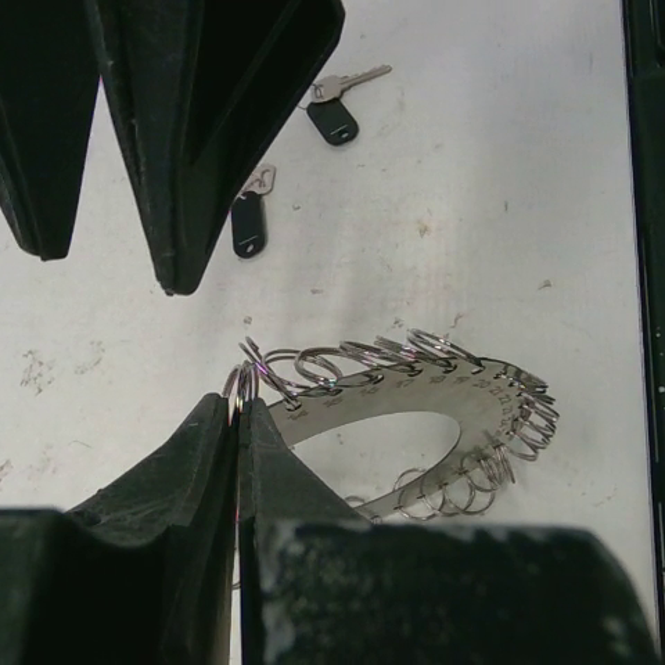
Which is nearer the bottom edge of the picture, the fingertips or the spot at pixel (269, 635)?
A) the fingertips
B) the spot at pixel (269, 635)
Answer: B)
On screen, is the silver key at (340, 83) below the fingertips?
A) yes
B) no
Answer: B)
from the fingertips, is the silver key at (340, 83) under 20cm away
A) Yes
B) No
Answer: B)
